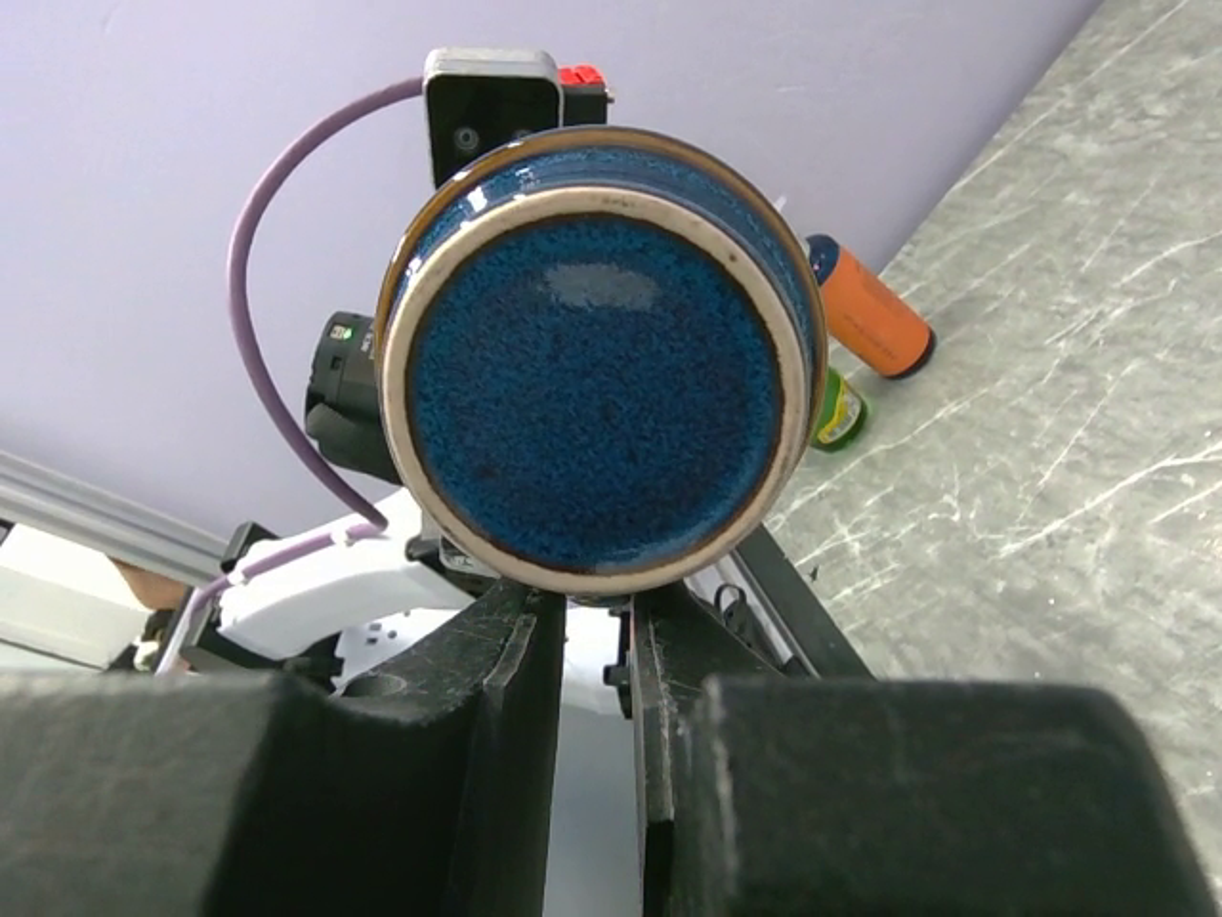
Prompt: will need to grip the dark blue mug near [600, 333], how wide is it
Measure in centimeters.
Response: 5.6 centimeters

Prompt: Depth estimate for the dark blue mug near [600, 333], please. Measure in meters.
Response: 0.087 meters

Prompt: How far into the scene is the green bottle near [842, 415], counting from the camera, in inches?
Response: 24.4 inches

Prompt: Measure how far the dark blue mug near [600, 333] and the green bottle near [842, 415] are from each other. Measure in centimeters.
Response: 56.4 centimeters

